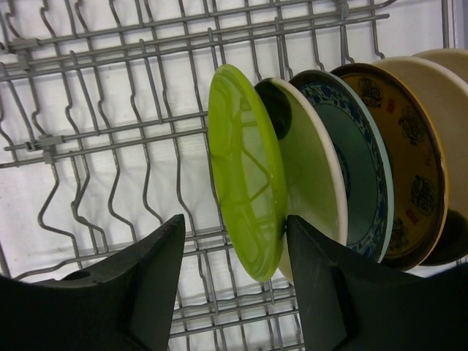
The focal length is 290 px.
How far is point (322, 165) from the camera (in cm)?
14.5
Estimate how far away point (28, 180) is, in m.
0.269
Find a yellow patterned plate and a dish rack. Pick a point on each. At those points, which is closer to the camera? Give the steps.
Yellow patterned plate: at (408, 133), depth ≈ 16.9 cm
Dish rack: at (104, 80), depth ≈ 26.0 cm
Comparison: 16.9 < 26.0
Answer: yellow patterned plate
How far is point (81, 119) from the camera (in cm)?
26.3
